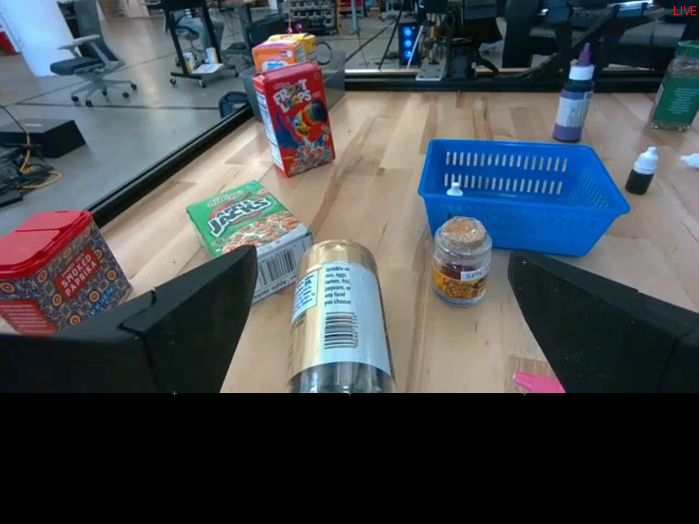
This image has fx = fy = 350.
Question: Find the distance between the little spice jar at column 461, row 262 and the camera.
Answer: Roughly 0.278 meters

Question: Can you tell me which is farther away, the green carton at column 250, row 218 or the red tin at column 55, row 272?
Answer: The green carton

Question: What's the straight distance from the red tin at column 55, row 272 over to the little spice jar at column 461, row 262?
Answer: Roughly 0.301 meters

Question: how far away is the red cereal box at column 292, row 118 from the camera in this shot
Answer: Roughly 0.480 meters

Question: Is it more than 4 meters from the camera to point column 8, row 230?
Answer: No

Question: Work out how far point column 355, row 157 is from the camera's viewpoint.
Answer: Roughly 0.553 meters

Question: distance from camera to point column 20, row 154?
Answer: Roughly 2.865 meters

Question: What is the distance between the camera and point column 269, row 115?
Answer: Roughly 0.467 meters

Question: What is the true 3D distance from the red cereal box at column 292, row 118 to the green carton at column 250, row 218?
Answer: Roughly 0.182 meters

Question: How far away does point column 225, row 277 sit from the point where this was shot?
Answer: Roughly 0.085 meters

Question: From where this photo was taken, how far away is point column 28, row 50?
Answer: Roughly 3.551 meters

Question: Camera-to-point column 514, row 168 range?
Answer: Roughly 0.418 meters

